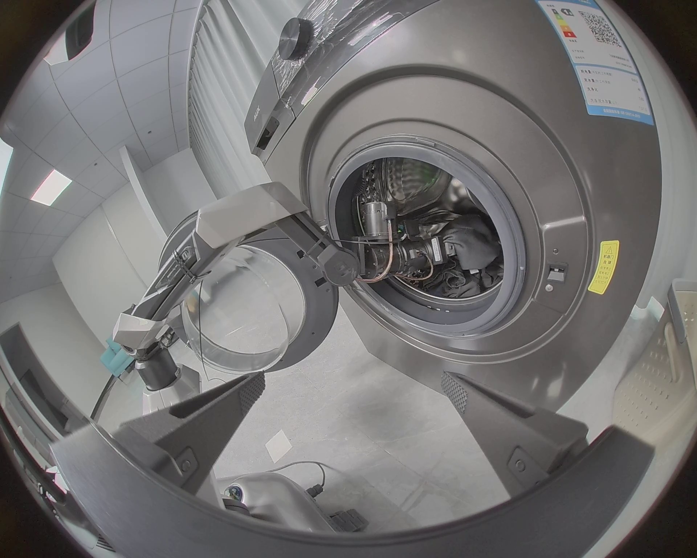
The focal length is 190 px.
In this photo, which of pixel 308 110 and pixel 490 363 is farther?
pixel 490 363

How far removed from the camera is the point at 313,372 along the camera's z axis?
749mm

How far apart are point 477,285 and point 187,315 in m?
0.61

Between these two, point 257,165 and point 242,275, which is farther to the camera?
point 257,165

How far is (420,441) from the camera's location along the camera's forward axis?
0.38m

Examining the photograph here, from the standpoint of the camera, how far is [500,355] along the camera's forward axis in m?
0.23

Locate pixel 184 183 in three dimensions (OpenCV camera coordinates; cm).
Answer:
(-305.7, -177.8, 257.8)

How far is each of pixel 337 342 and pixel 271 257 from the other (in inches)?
23.25

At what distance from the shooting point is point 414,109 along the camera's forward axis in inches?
5.22

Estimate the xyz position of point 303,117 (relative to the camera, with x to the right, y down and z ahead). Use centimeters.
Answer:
(-6.3, -22.7, 21.1)

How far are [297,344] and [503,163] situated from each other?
0.51m

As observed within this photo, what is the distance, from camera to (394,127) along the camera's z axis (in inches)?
6.30

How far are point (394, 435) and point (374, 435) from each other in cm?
6.2

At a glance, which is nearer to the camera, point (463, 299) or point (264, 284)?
point (463, 299)

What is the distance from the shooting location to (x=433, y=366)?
39.8cm

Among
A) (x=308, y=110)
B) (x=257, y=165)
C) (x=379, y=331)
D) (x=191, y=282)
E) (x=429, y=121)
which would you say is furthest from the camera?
(x=257, y=165)

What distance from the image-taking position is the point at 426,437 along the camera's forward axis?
385mm

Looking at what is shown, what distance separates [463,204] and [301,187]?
388mm

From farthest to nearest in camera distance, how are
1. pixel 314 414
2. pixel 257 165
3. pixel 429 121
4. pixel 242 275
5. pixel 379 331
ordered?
pixel 257 165 → pixel 314 414 → pixel 379 331 → pixel 242 275 → pixel 429 121

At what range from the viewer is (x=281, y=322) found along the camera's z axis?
44.1 cm

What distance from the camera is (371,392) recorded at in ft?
1.88

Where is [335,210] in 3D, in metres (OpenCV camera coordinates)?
(-0.023, -0.117, 0.314)

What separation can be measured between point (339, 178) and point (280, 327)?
362 mm
